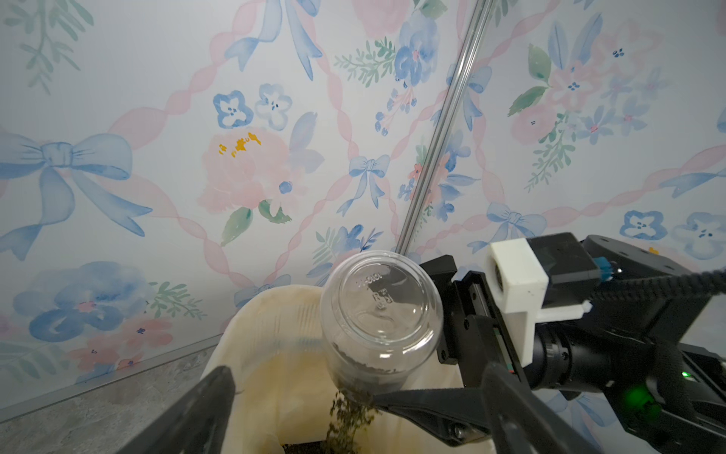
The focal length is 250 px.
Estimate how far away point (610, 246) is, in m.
0.19
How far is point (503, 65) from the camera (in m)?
0.65
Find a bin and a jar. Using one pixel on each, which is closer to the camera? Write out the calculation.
Bin: at (271, 314), depth ≈ 31.3 cm
Jar: at (380, 311), depth ≈ 15.6 cm
Depths: 15.6 < 31.3
Closer: jar
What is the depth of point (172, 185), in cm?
42.2
